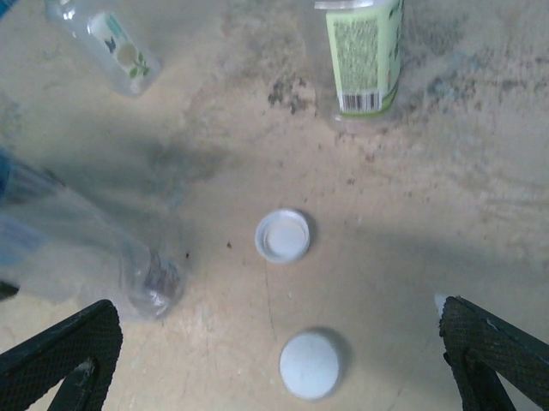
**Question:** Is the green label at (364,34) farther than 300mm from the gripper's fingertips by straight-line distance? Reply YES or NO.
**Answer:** NO.

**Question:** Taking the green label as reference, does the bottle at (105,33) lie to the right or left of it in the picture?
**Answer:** Left.

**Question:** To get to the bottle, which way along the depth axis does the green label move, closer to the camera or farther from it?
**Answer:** Farther.

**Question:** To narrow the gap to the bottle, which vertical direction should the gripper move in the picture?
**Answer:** Up.

